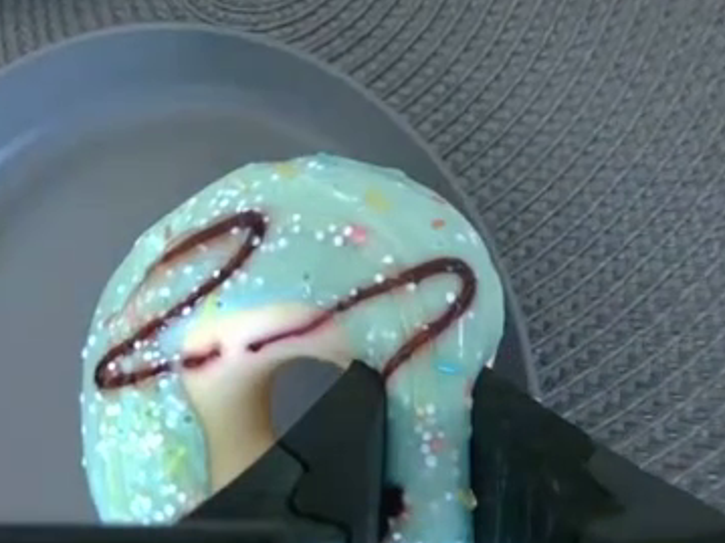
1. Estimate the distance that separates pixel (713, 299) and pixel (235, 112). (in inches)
Approx. 4.5 inches.
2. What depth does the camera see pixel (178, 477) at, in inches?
Approx. 4.2 inches.
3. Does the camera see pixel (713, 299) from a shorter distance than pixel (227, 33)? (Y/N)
Y.
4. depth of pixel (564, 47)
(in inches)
Approx. 5.8 inches.
